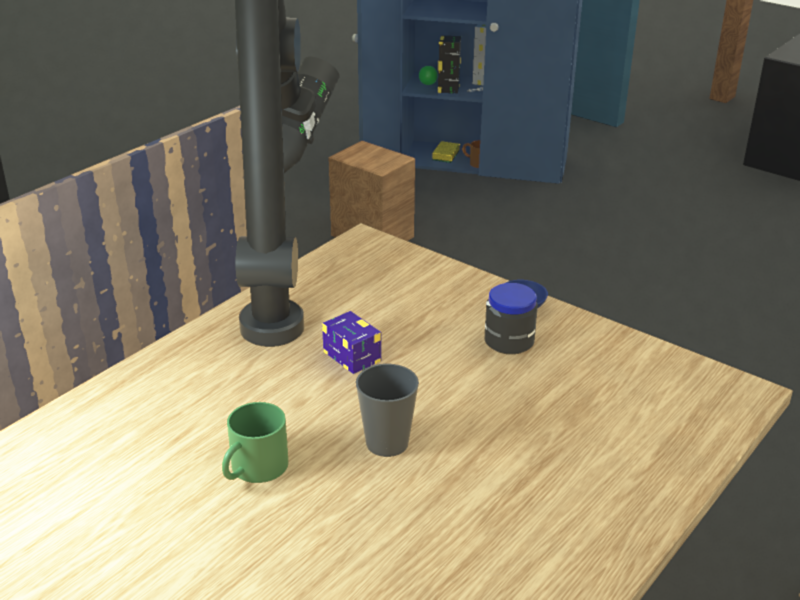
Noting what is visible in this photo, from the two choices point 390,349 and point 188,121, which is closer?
point 390,349

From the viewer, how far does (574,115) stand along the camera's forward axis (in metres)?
4.22

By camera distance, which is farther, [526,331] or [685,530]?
[526,331]

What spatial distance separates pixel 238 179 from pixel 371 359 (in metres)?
0.72

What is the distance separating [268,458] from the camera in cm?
144.7

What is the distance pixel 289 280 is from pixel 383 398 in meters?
0.28

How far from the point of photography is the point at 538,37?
11.276ft

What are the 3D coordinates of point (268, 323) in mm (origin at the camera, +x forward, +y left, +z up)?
(1742, 219, -39)

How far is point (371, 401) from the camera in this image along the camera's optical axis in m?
1.45

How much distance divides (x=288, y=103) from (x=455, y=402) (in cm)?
58.3

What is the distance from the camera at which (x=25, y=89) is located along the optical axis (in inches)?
174.60

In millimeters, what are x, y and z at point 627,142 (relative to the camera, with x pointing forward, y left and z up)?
(4006, -872, 603)

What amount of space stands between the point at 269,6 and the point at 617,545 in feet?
2.97

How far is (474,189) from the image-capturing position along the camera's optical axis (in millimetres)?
3658

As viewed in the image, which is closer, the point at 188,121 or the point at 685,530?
the point at 685,530

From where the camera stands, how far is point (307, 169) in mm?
3787

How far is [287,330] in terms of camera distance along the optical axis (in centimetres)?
173.5
